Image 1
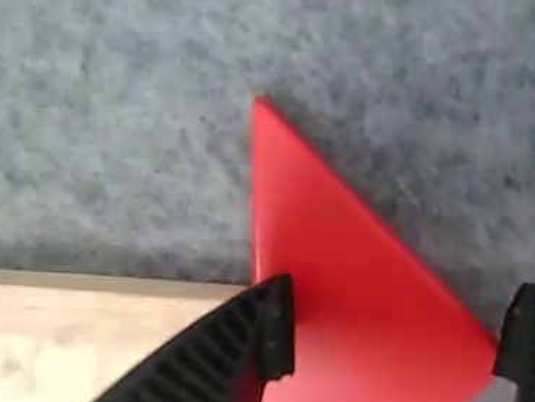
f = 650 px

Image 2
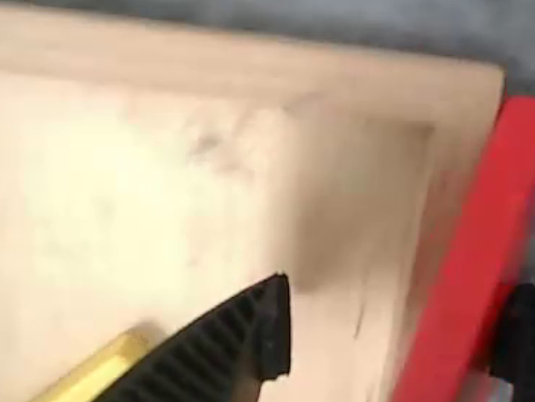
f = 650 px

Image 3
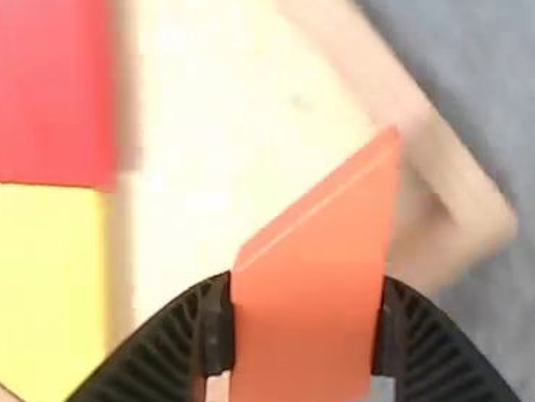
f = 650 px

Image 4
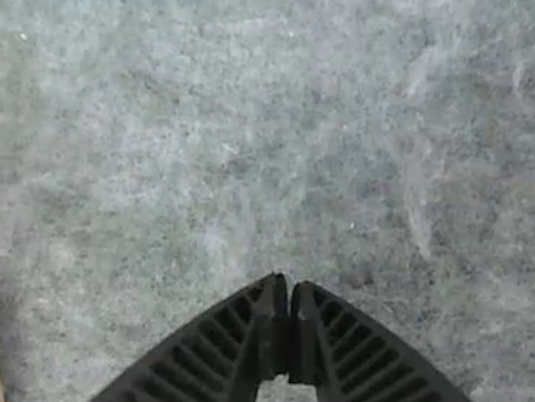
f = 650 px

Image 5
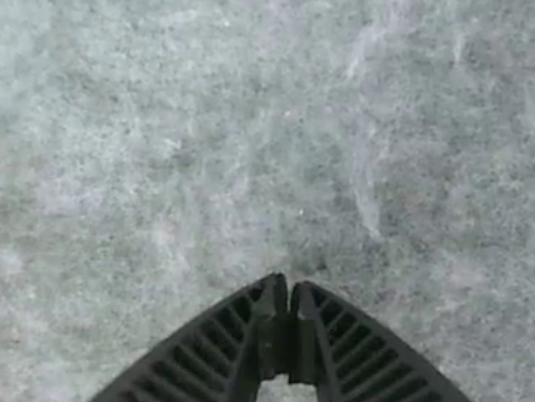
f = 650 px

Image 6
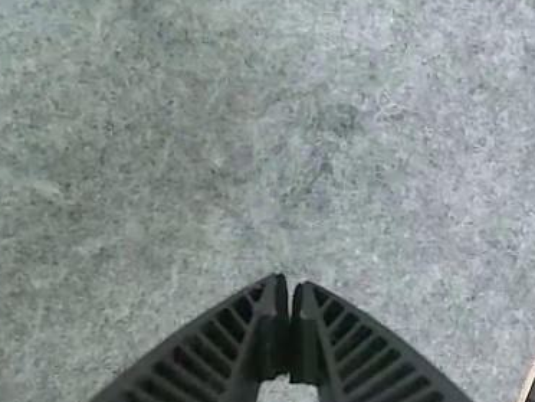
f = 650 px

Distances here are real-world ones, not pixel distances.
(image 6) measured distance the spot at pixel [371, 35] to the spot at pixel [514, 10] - 59mm.
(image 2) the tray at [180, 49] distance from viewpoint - 127mm.
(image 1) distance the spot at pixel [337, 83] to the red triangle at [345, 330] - 48mm.
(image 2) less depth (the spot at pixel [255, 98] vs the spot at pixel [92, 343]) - The spot at pixel [255, 98].
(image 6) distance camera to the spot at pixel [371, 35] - 233mm.
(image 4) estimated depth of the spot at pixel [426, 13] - 149mm.
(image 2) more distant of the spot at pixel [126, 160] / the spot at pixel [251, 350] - The spot at pixel [126, 160].
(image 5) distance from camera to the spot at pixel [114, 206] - 148mm.
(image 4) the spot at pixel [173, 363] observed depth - 105mm.
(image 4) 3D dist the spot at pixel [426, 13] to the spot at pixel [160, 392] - 101mm.
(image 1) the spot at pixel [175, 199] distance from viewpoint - 134mm.
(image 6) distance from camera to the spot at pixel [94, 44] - 219mm.
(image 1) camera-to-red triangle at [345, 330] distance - 128mm.
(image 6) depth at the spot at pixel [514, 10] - 243mm.
